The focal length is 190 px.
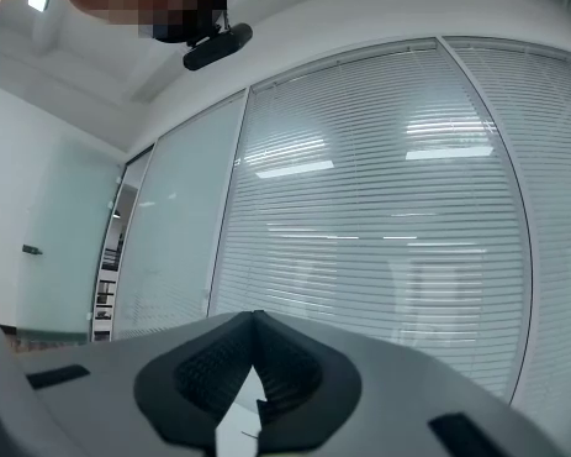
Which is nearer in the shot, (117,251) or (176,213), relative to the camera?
(176,213)

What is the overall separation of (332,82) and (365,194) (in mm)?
588

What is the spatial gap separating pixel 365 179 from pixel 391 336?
0.47 m

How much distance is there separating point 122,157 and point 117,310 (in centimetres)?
183.0

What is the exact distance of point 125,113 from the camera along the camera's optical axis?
1.66 metres

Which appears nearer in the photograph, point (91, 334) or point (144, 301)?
point (144, 301)

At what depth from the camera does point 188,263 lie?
81.1 centimetres

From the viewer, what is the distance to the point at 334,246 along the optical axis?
1.936 feet

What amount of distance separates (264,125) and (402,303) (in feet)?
2.95

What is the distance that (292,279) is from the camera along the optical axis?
61.7cm

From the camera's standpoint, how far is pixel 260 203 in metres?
0.74

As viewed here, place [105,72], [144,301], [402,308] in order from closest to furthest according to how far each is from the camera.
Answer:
[402,308]
[144,301]
[105,72]

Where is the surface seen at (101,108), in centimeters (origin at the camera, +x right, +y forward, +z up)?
(-225.9, 138.5, 155.0)

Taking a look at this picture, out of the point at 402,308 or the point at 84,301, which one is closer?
the point at 402,308

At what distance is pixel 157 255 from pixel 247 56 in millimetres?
1550

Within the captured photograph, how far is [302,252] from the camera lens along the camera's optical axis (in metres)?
0.62

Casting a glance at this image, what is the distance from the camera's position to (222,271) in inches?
28.76

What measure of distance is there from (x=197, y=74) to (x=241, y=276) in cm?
195.3

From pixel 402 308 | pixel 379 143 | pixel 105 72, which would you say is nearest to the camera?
pixel 402 308

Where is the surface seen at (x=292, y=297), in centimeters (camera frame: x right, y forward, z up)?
(2.8, 60.3, -22.5)

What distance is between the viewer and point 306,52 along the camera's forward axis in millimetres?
819

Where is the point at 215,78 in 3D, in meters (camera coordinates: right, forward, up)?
(-0.519, 1.169, 1.213)

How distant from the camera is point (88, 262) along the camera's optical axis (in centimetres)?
135.2
